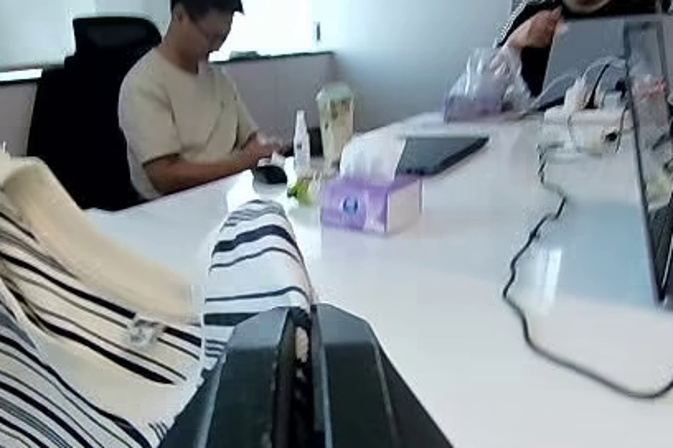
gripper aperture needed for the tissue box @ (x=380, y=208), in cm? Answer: 6.6 centimetres.
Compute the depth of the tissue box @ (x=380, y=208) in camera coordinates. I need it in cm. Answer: 64.0 centimetres.
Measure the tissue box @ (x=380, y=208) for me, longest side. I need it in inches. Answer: 5.3 inches.
